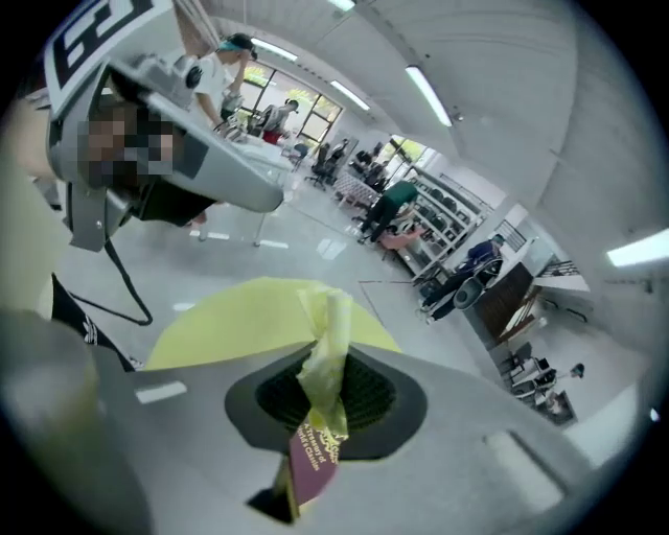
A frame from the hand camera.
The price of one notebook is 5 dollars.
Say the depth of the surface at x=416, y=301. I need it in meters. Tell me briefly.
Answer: Measured from the camera, the surface at x=416, y=301 is 2.41m away.
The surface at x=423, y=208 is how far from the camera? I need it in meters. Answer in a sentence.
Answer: From the look of it, the surface at x=423, y=208 is 2.95m from the camera.
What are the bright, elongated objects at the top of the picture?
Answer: They are ceiling lights.
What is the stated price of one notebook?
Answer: 5 dollars
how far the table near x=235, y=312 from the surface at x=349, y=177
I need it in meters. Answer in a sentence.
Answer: The vector from the table near x=235, y=312 to the surface at x=349, y=177 has a length of 3.77m.
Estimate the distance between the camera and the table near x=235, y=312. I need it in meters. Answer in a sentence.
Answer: From the look of it, the table near x=235, y=312 is 0.27m from the camera.
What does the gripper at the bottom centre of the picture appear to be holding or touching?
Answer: The gripper appears to be touching a crumpled, translucent yellowish strip and a maroon item with gold lettering.
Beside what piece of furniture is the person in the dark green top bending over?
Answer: The person is bending over beside a shelving unit.
